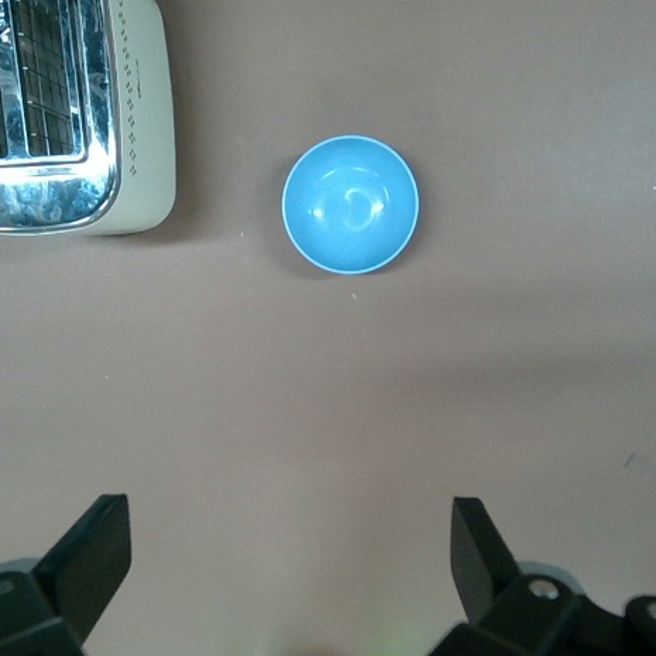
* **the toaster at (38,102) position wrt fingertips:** left by 21.6 cm / up by 21.3 cm / forward by 28.4 cm
